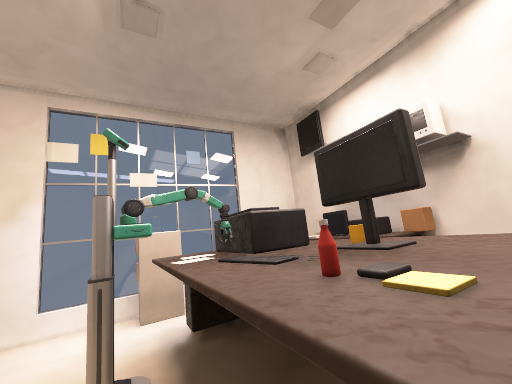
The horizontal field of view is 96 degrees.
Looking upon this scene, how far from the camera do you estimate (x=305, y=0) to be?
2.16 metres

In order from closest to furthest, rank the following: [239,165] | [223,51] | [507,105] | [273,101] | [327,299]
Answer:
1. [327,299]
2. [507,105]
3. [223,51]
4. [273,101]
5. [239,165]

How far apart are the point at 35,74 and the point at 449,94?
15.124 ft

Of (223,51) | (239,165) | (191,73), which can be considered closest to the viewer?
(223,51)

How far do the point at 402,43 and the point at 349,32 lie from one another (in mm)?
753

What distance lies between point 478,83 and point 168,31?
3.06 metres

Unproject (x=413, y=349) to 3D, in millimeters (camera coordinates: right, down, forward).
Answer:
(183, 183, 268)

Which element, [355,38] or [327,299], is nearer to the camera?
[327,299]

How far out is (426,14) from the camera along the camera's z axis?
245.4cm

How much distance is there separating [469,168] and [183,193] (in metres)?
2.69

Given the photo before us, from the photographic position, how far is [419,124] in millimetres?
2388

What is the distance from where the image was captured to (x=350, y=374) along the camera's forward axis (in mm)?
266

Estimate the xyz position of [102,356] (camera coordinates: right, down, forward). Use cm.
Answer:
(-77.7, 83.2, 116.3)

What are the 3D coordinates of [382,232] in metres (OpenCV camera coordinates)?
(1.442, 0.462, 2.621)

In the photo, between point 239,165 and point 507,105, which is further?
point 239,165

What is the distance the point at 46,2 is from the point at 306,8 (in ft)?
7.50

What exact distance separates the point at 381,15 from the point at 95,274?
3368 millimetres

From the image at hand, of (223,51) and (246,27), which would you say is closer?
(246,27)

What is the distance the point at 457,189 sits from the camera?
2.33 metres

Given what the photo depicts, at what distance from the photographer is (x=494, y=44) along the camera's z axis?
2089 millimetres

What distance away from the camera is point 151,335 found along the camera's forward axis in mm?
2346

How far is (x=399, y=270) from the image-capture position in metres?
0.60

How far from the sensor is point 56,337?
8.401 feet
